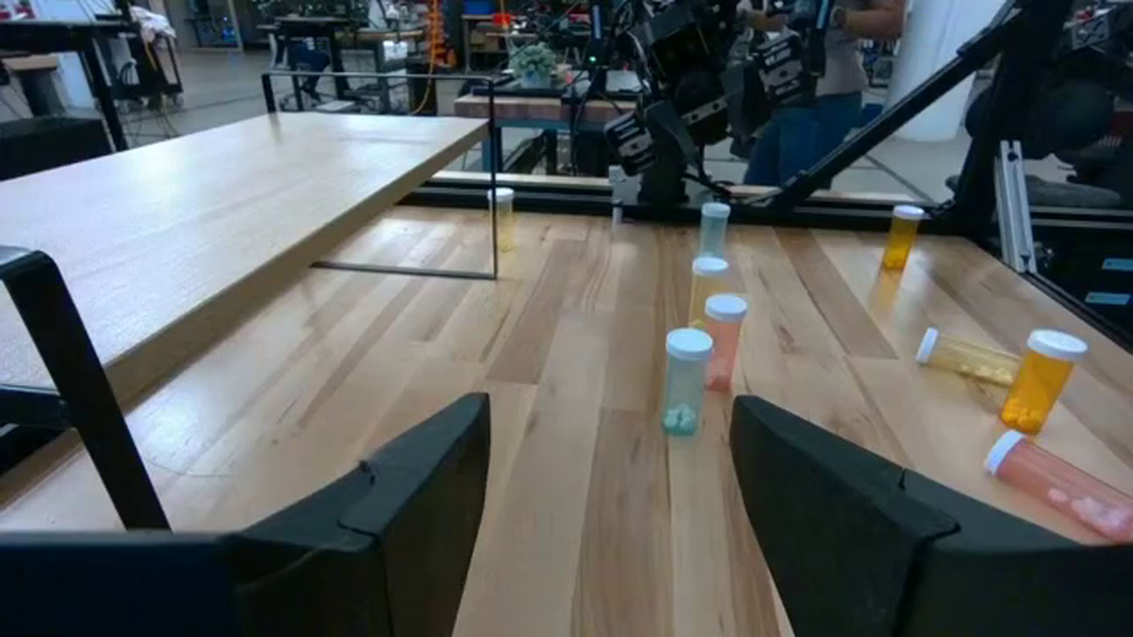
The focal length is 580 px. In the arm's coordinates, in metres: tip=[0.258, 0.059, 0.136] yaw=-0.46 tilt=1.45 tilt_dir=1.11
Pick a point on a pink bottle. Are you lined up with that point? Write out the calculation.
Pink bottle: pixel (1029, 468)
Spot straight below the gripper: below the image
Error right in the image ≈ 0.243 m
Error up in the image ≈ 0.154 m
Image right, in the arm's axes = (cos(yaw), sin(yaw)) = (cos(-0.46), sin(-0.46)) = (0.896, -0.444)
Image up, in the arm's axes = (-sin(yaw), cos(yaw)) = (0.444, 0.896)
Move = error right · image right + error up · image up = 0.243 · (0.896, -0.444) + 0.154 · (0.444, 0.896) = (0.286, 0.030) m
Target = tip + move = (0.258, 0.059) + (0.286, 0.030) = (0.544, 0.089) m
Distance to move = √(0.286² + 0.030²) = 0.288 m
Lined up (within 0.02 m)? 0.288 ≥ 0.02, so no
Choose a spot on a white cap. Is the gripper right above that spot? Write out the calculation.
White cap: pixel (685, 342)
Spot straight below the gripper: below the image
Error right in the image ≈ 0.057 m
Error up in the image ≈ 0.201 m
Image right, in the arm's axes = (cos(yaw), sin(yaw)) = (cos(-0.46), sin(-0.46)) = (0.896, -0.444)
Image up, in the arm's axes = (-sin(yaw), cos(yaw)) = (0.444, 0.896)
Move = error right · image right + error up · image up = 0.057 · (0.896, -0.444) + 0.201 · (0.444, 0.896) = (0.140, 0.155) m
Target = tip + move = (0.258, 0.059) + (0.140, 0.155) = (0.398, 0.214) m
Distance to move = √(0.140² + 0.155²) = 0.209 m
Lined up (within 0.02 m)? 0.209 ≥ 0.02, so no
